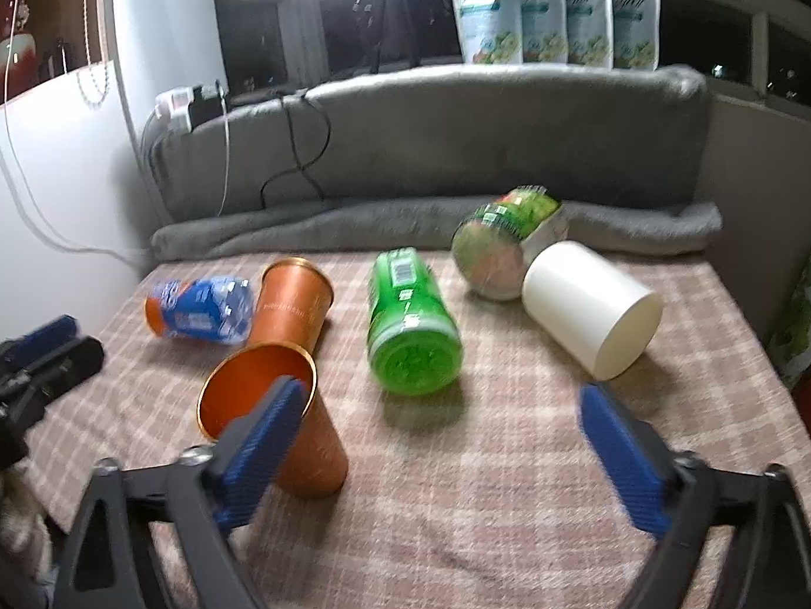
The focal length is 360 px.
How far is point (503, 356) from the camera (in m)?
0.280
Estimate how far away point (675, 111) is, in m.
0.315
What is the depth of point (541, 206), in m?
0.323
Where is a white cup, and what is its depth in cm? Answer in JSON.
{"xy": [592, 307], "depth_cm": 22.3}
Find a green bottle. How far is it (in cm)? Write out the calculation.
Location: (415, 352)
Edges: (368, 330), (448, 313)
Apparent span = √((448 − 368)² + (330 − 313)²) = 82 px
Actual span ≈ 5.4 cm
Depth = focal length × actual span ÷ apparent span = 360 × 5.4 ÷ 82 = 23.7 cm
